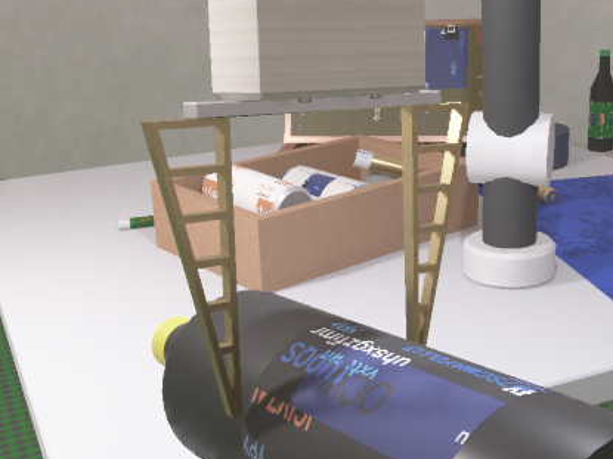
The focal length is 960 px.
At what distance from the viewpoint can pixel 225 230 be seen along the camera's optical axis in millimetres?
371

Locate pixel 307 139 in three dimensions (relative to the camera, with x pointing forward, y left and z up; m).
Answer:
(1.460, -0.002, 0.137)

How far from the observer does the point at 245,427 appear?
0.385 metres

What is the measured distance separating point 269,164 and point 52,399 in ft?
1.511

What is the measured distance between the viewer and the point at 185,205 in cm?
98.9

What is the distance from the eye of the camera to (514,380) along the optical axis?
1.073ft

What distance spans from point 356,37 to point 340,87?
21 millimetres

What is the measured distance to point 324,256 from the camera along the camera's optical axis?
948 mm

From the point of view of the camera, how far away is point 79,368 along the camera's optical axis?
781 millimetres

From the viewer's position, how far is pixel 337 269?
0.963 metres

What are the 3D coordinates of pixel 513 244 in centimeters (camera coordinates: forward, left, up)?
(89.7, -19.4, -1.4)

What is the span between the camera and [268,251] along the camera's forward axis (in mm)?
903

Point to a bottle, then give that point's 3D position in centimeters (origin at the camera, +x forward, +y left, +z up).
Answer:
[435,458], at (29.9, -4.0, -7.2)

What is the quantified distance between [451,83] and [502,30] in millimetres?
612

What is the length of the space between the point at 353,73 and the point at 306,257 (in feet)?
1.865

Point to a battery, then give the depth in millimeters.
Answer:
(378, 163), 1078 millimeters
